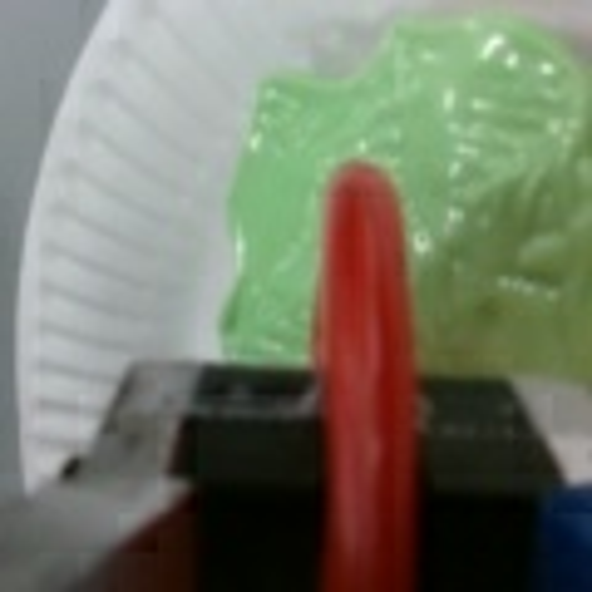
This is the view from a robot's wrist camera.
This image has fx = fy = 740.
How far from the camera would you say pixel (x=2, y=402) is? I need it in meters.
0.215 meters.

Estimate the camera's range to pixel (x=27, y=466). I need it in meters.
0.172 meters.

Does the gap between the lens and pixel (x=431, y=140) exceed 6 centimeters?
Yep.

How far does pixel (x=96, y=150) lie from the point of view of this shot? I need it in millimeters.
144 millimeters.

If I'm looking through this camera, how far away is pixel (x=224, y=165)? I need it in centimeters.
13.7 centimeters.

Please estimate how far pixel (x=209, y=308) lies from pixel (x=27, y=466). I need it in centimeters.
6.0 centimeters.

